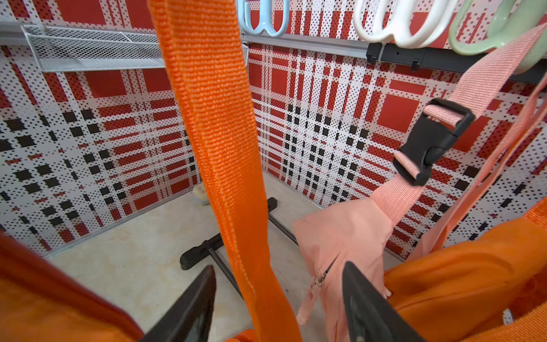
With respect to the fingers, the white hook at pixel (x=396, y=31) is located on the right.
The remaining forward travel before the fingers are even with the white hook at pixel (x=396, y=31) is 13.0cm.
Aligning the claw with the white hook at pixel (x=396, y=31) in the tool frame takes 10.0cm to the right and 11.2cm up.
